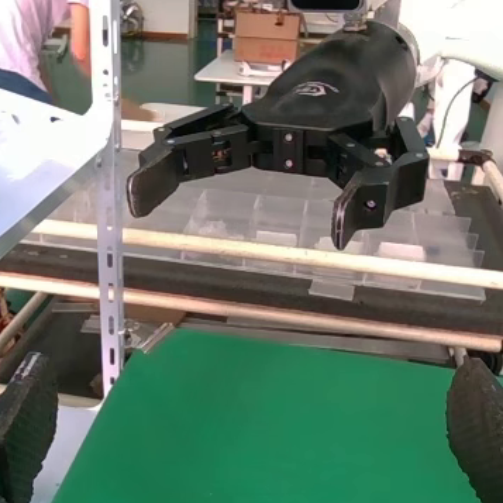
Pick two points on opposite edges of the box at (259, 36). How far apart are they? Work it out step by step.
Physical size: about 32.9 cm
Opposite edges: (236, 35), (298, 39)
Apparent size = sqrt((298 - 236)^2 + (39 - 35)^2) = 62 px
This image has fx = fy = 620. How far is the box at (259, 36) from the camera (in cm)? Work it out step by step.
Distance = focal length * physical size / apparent size = 620 * 32.9 / 62 = 329.0 cm
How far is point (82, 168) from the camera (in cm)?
55.2
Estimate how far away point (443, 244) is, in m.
1.036
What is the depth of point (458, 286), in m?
0.957
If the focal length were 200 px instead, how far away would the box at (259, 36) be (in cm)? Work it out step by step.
Distance = focal length * physical size / apparent size = 200 * 32.9 / 62 = 106.1 cm
